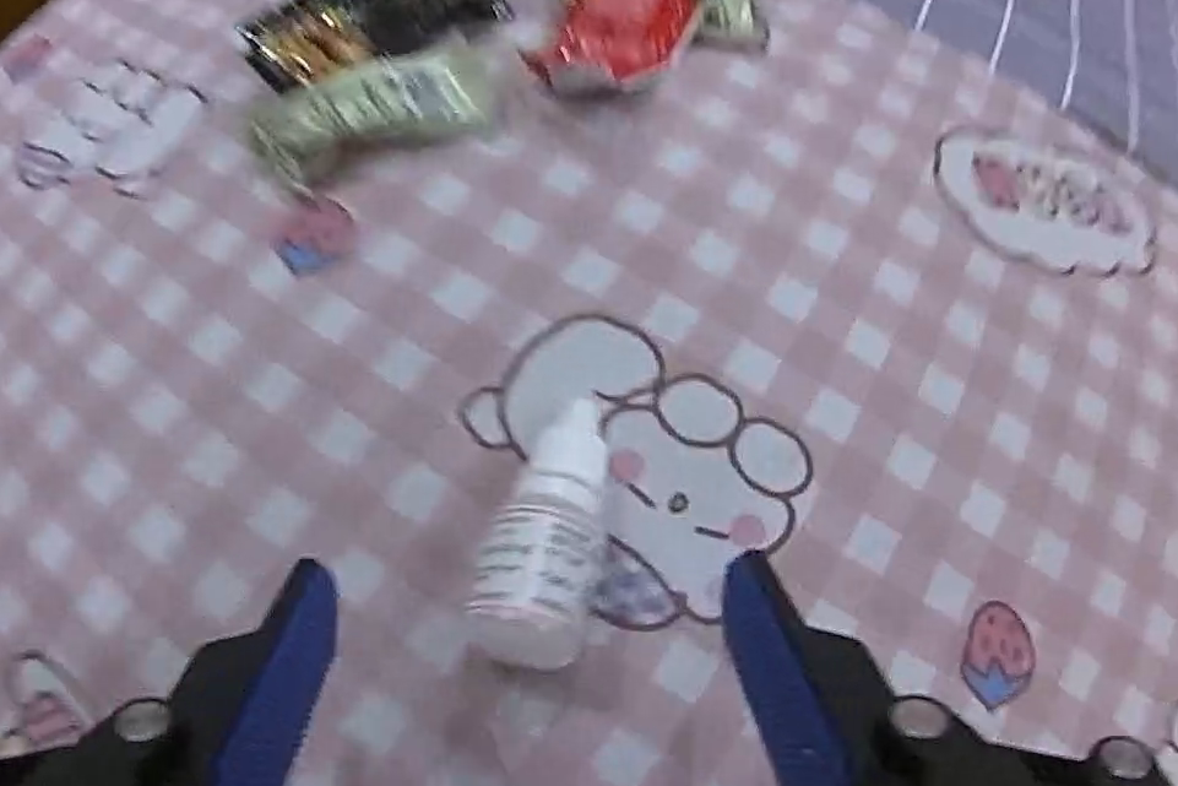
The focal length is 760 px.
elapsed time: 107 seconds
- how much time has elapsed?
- 107 seconds
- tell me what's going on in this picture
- a gripper with blue-lined fingers is reaching over a pink and white checkered tablecloth toward a small white bottle, with a few wrappers lying farther back.
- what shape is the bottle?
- it's a cylinder that narrows to a pointed tip.
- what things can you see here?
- a small white bottle, some crumpled wrappers, a checkered tablecloth with cartoon prints, and two blue-and-black gripper fingers.
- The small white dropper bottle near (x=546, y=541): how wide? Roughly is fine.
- 2 centimeters.
